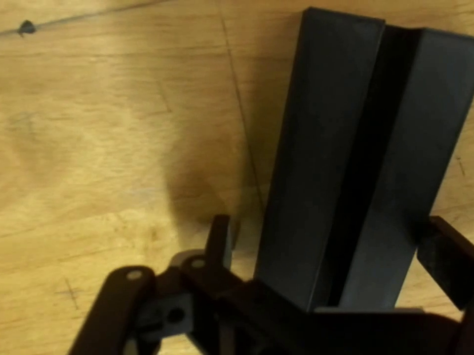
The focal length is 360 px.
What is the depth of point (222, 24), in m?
0.13
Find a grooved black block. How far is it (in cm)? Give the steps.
Location: (385, 78)
Edge pixels: (277, 152), (440, 183)
Size in pixels = √((440 − 277)² + (183 − 152)²) = 166 px
True size ≈ 6.1 cm
Distance = focal length × true size ÷ size in pixels = 360 × 6.1 ÷ 166 = 13.2 cm
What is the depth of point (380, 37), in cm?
11.4
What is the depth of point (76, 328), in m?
0.18
